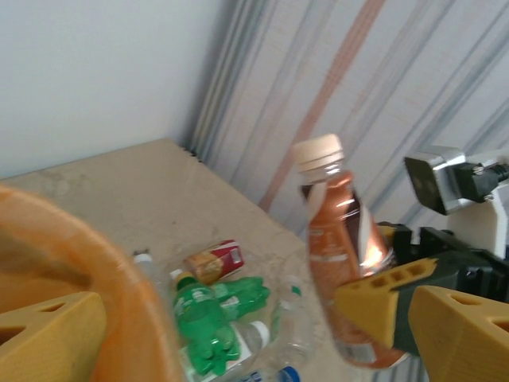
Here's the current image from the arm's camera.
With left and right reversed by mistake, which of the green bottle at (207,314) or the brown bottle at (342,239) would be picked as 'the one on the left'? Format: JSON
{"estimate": "the brown bottle"}

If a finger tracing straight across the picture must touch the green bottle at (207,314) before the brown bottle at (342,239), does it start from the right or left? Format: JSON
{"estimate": "left"}

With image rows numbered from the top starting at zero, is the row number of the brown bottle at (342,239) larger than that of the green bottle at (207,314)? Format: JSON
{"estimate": "no"}

